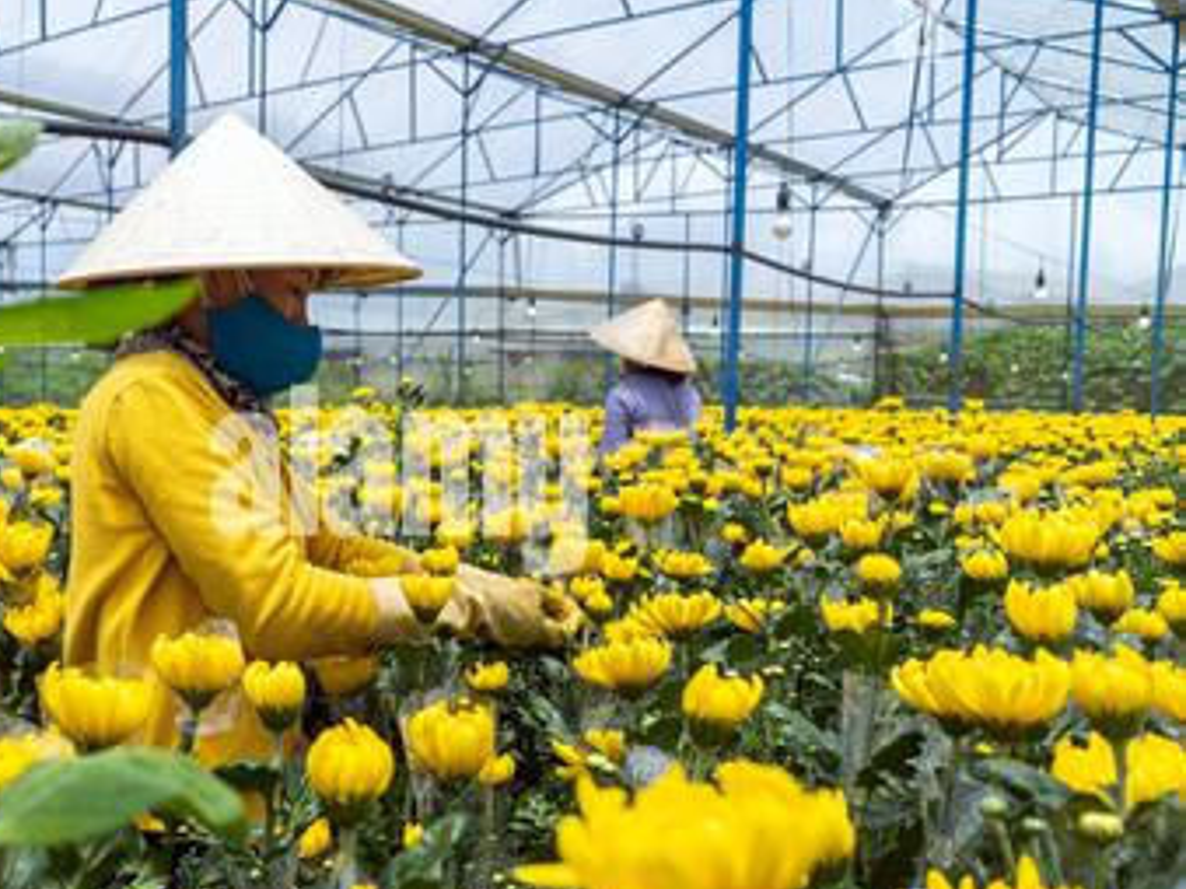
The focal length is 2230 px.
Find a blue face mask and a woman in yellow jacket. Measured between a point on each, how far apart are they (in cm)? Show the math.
Blue face mask: at (264, 344), depth ≈ 275.1 cm
Woman in yellow jacket: at (215, 439), depth ≈ 259.3 cm
Offset in the image plane ≈ 13.1 cm
Depth offset = 275.1 − 259.3 = 15.8 cm
Distance = √(offset in the image plane² + depth offset²) = √(13.1² + 15.8²) = 20.5 cm
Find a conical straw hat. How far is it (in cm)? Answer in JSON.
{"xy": [236, 222], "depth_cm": 253.0}
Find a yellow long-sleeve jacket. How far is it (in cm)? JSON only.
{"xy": [201, 537], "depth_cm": 252.4}
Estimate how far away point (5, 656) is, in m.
2.831
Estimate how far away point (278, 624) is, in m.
2.490
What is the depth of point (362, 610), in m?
2.534
